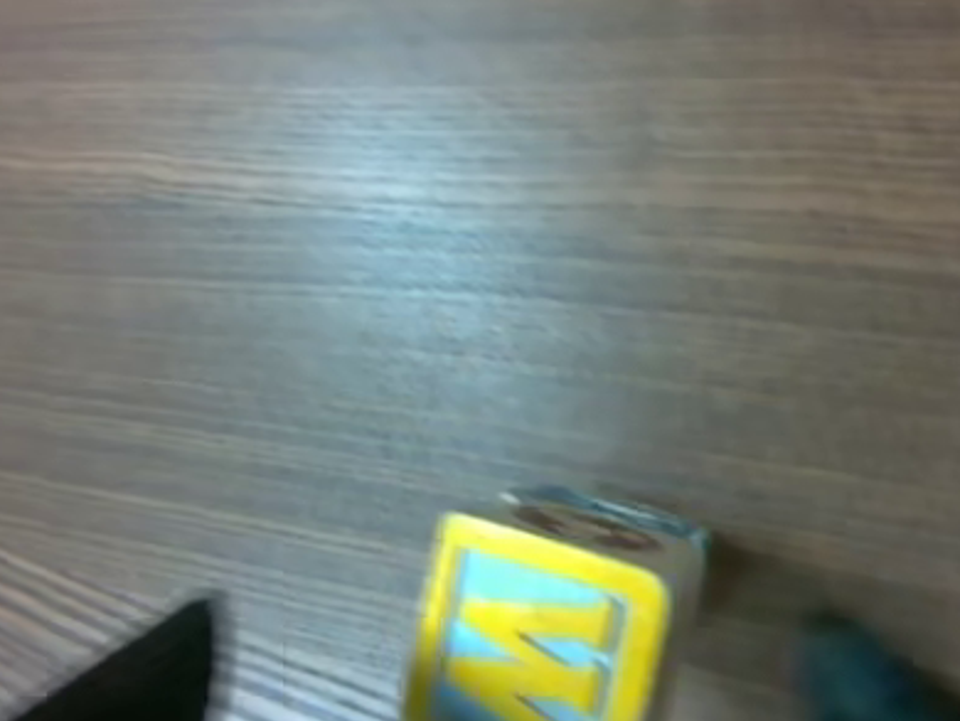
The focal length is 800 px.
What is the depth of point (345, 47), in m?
0.23
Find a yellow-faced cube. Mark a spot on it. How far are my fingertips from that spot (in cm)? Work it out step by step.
Where the fingertips would meet: pixel (509, 642), depth ≈ 9.5 cm
Yellow-faced cube: pixel (564, 569), depth ≈ 9.8 cm
Ahead = object depth − fingertip depth = 9.8 − 9.5 = 0.3 cm
Right of the fingertips ≈ 0.7 cm
Down from the fingertips ≈ -0.8 cm
Distance = √(ahead² + right² + down²) = √(0.3² + 0.7² + (-0.8)²) = 1.1 cm
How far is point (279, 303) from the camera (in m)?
0.23
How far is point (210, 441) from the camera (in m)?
0.23
